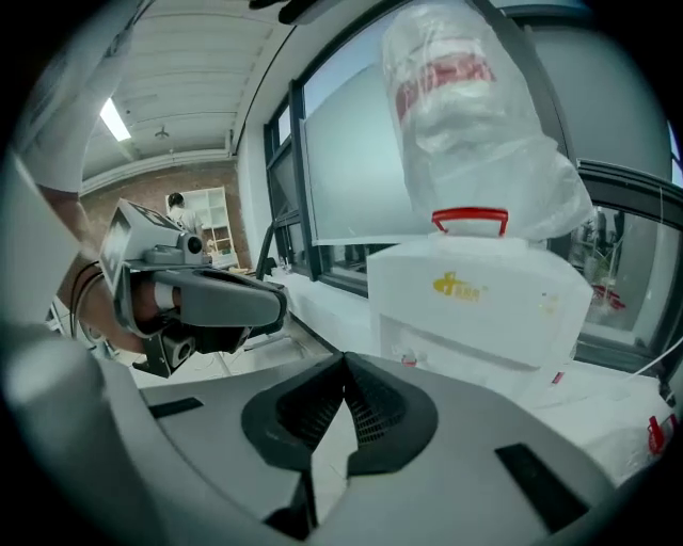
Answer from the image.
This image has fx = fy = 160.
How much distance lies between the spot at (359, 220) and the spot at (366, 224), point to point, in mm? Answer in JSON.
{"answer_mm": 75}
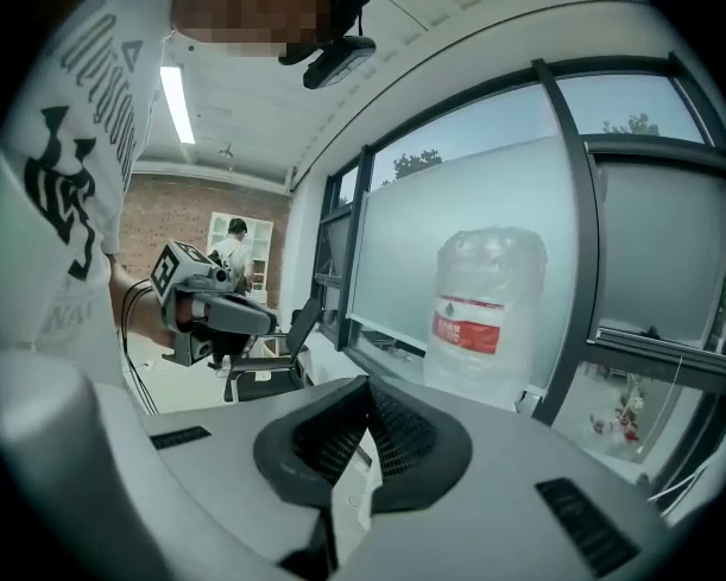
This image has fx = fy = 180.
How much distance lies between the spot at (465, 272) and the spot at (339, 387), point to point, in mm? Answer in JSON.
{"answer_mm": 350}
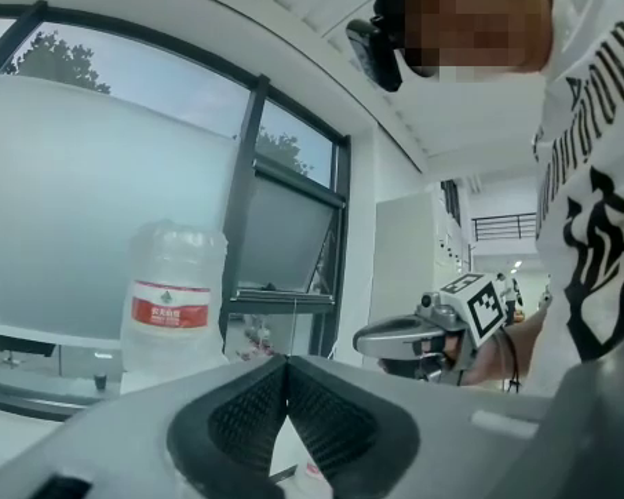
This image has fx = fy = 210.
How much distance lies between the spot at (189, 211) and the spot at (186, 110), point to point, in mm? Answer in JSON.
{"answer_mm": 622}
